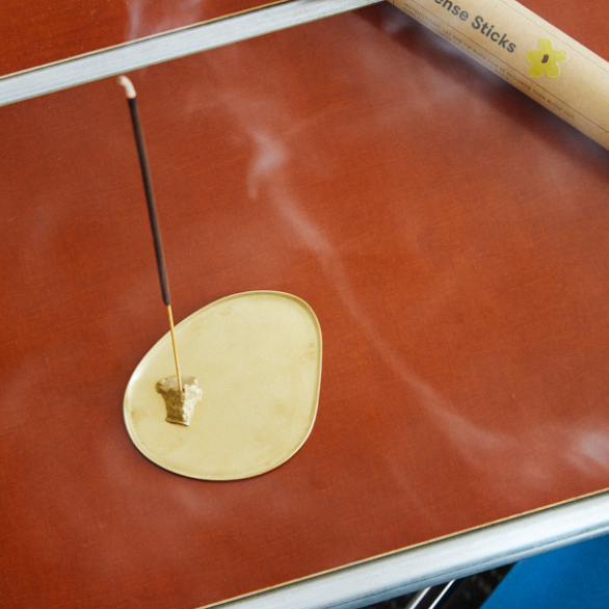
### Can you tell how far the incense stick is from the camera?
582 mm or so.

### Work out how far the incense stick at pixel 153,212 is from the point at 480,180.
My estimate is 253 mm.

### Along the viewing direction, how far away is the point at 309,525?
Depth: 684 mm.

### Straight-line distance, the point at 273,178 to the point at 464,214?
125 mm

